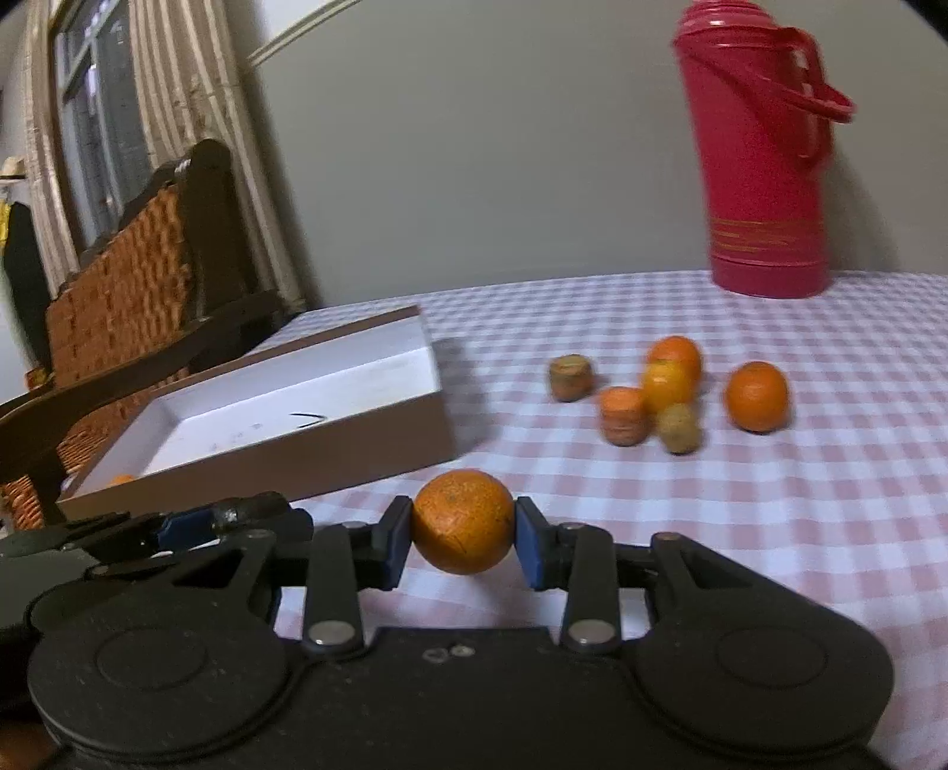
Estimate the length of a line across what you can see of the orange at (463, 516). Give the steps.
Real span ≈ 3.3 cm
Edges: (463, 469), (463, 574)
Span in pixels = 574 - 469 = 105 px
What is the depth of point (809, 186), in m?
0.296
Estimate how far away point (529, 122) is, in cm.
50.8
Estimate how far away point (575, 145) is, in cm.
50.1
